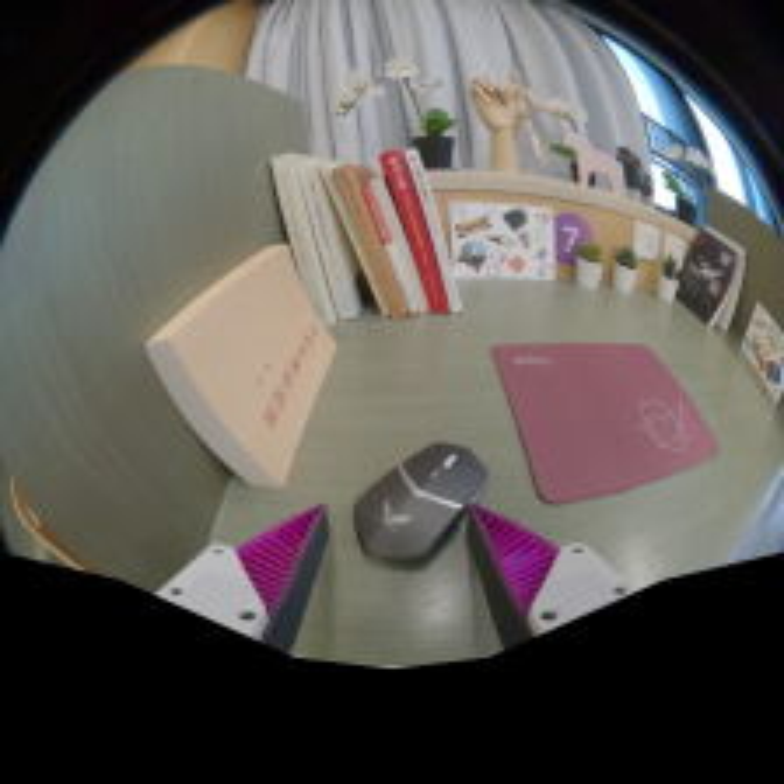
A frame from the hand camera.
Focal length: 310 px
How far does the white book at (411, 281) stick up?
It's 20 centimetres tall.
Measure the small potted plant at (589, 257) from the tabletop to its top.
I'd say 8 centimetres.
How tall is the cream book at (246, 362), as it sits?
It's 15 centimetres tall.
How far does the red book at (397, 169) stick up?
It's 23 centimetres tall.
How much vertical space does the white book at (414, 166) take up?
It's 23 centimetres tall.
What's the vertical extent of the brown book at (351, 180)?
It's 22 centimetres tall.
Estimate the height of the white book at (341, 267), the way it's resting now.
It stands 22 centimetres high.
